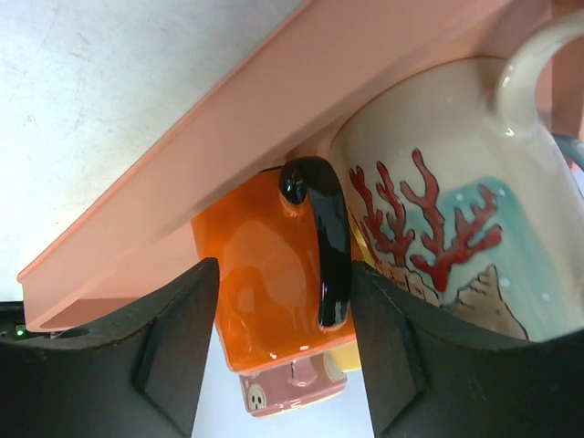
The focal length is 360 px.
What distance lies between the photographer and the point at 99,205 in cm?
18.5

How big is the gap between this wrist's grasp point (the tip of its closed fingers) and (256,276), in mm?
13

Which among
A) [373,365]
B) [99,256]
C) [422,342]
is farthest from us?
[99,256]

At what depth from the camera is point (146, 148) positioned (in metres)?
0.159

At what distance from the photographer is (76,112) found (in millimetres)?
129

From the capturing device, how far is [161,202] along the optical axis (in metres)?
0.157

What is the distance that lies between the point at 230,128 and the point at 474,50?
0.311ft

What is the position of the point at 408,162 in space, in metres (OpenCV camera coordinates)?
(0.043, -0.020, 0.132)

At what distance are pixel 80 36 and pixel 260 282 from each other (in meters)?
0.106

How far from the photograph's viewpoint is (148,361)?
0.239ft

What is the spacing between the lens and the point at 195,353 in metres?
0.109

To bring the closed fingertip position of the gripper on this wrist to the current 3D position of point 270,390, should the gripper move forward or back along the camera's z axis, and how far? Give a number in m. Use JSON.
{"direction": "forward", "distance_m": 0.107}

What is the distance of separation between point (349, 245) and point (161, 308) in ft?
0.240

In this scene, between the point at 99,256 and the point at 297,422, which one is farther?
the point at 297,422

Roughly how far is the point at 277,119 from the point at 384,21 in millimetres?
43

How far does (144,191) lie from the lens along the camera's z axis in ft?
0.536

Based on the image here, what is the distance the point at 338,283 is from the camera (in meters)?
0.136

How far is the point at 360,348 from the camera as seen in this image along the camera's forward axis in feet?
0.397

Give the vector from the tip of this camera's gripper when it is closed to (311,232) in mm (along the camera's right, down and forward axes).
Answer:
(12, -13, 4)

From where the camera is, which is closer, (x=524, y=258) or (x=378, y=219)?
(x=524, y=258)

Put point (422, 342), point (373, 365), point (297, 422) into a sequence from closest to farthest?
point (422, 342), point (373, 365), point (297, 422)

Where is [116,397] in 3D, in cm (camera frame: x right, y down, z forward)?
(-3.0, 3.1, 6.2)

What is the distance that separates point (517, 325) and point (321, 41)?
108mm

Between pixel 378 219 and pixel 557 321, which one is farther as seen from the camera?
pixel 378 219

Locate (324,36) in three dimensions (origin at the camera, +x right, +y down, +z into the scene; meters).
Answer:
(0.011, -0.056, 0.110)

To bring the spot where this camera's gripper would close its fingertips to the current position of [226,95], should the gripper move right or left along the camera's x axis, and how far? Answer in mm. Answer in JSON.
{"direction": "left", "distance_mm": 21}
